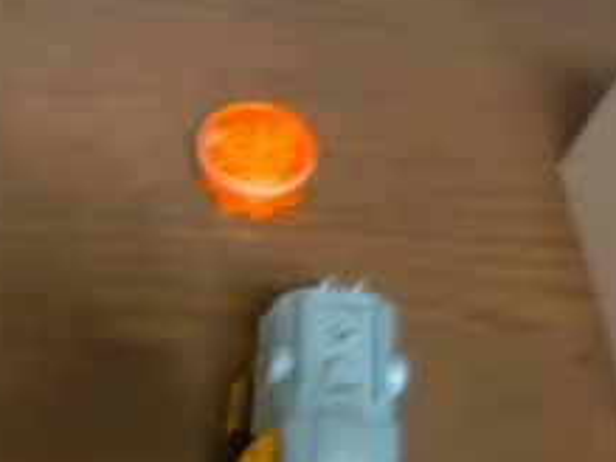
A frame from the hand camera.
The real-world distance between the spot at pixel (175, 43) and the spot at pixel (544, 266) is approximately 22 centimeters.
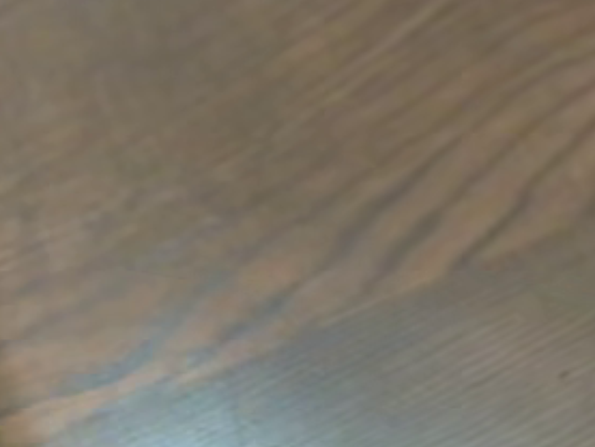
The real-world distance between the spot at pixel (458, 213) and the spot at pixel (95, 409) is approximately 19 centimeters.
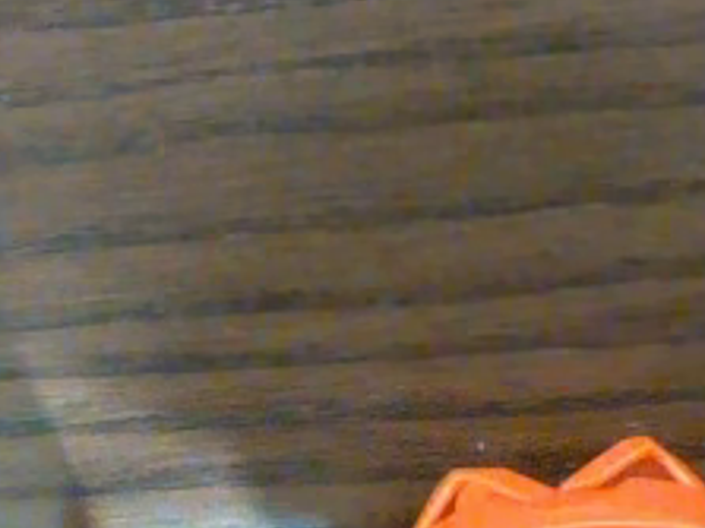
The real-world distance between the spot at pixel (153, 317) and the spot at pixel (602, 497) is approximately 4 centimeters.
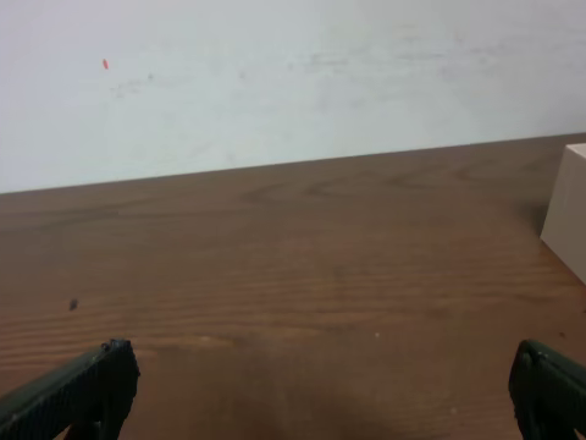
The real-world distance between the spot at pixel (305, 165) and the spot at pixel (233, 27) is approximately 21 centimeters.
